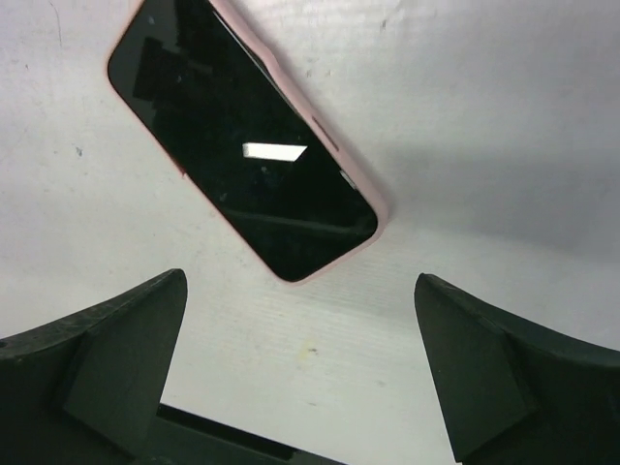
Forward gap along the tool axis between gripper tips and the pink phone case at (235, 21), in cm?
9 centimetres.
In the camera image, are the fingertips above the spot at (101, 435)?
Yes.
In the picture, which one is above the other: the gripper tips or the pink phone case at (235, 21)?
The pink phone case at (235, 21).
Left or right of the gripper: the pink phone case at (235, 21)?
Left.
